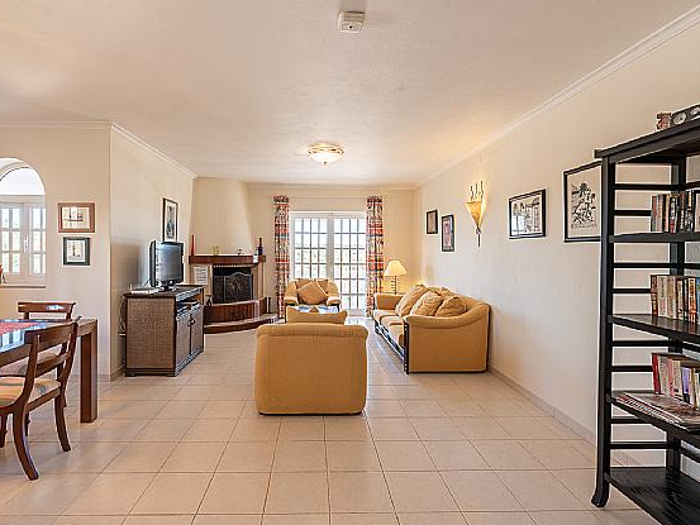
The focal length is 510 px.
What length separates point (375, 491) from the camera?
9.98 ft

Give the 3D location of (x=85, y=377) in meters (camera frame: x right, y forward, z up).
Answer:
(-2.14, 4.03, -0.93)

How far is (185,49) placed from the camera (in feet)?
10.4

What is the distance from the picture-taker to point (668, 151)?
2.78m

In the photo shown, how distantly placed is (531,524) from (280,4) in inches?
118

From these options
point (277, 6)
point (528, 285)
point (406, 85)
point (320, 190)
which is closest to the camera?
point (277, 6)

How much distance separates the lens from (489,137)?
19.2 feet

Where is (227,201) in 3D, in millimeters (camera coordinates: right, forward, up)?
(-2279, 9308, 1127)

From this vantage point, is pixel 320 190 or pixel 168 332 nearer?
pixel 168 332

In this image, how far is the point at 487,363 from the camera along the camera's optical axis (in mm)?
6088

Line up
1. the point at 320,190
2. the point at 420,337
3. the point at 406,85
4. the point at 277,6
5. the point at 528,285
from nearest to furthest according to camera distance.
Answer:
the point at 277,6, the point at 406,85, the point at 528,285, the point at 420,337, the point at 320,190

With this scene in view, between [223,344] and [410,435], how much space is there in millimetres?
4262

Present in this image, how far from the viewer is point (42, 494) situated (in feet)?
9.47

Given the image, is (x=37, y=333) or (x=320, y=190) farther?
(x=320, y=190)

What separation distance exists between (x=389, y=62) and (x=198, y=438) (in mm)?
3043

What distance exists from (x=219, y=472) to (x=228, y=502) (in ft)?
1.35

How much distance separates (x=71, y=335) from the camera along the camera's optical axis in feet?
11.4

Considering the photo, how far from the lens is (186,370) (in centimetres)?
594

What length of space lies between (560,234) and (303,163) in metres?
4.19

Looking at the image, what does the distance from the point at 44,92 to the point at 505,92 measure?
380 cm

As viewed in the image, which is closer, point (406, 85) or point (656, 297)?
point (656, 297)

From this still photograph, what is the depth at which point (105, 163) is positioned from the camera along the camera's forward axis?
516cm

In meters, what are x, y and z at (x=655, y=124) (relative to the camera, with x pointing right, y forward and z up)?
(1.83, 3.17, 0.83)
